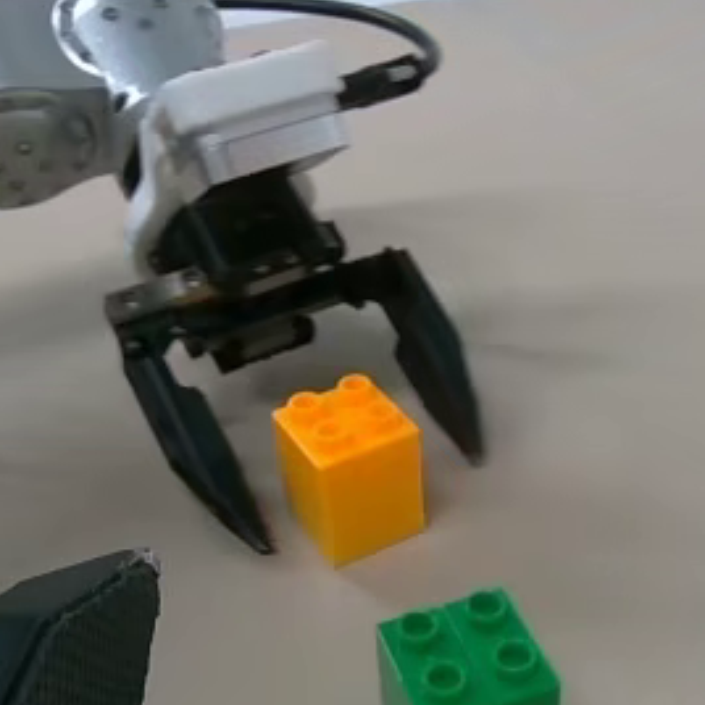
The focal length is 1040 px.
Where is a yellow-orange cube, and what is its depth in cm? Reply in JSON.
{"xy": [351, 456], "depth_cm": 26.5}
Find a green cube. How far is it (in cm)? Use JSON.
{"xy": [466, 680], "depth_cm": 20.2}
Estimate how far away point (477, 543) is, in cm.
28.5
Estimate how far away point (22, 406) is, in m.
0.353
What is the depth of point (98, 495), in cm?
31.1
